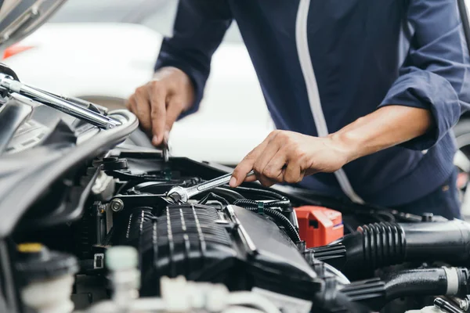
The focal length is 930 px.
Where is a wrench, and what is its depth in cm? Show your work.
Pixel: (199, 188)
Edge pixels: (167, 196), (253, 171)
Size in the image = sqrt((253 - 167)^2 + (196 - 171)^2) = 90 px
Real size: about 15.1 cm
Depth = focal length * real size / size in the image = 930 * 15.1 / 90 = 156.0 cm
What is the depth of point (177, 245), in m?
1.25
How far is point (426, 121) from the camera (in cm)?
166.2
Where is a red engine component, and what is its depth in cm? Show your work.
Pixel: (319, 225)
Edge pixels: (297, 218), (343, 232)
Size in the image = sqrt((343 - 297)^2 + (232 - 218)^2) = 48 px
Real size: about 8.8 cm
Depth = focal length * real size / size in the image = 930 * 8.8 / 48 = 170.5 cm
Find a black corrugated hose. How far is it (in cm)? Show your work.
Pixel: (272, 214)
Edge pixels: (239, 199), (299, 236)
Size in the image = sqrt((299 - 239)^2 + (236 - 199)^2) = 70 px
Real size: about 11.8 cm
Depth = focal length * real size / size in the image = 930 * 11.8 / 70 = 156.8 cm
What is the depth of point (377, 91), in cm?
187.8
